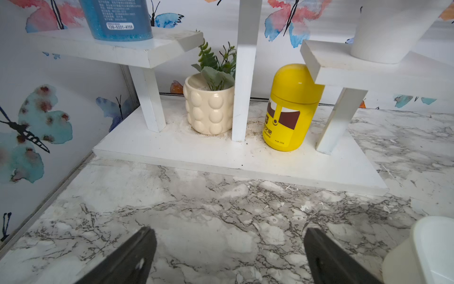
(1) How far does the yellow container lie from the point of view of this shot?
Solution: 21.6cm
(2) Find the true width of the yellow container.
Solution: 6.7cm
